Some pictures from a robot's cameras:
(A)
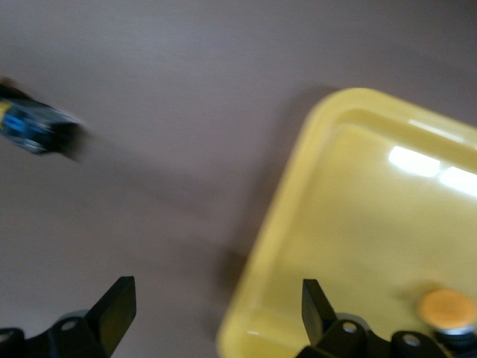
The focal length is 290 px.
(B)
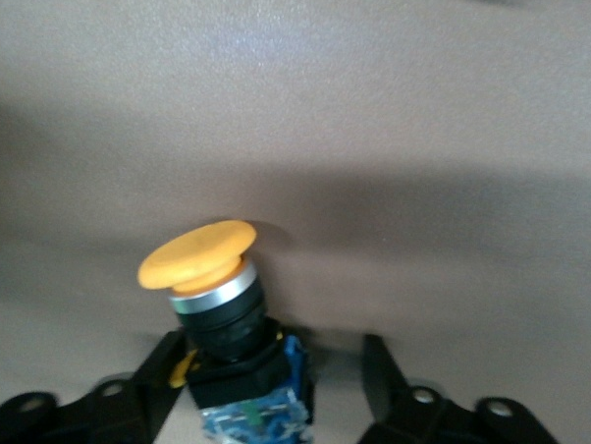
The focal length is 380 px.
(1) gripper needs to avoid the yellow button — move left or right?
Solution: right
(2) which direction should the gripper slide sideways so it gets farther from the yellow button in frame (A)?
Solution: left
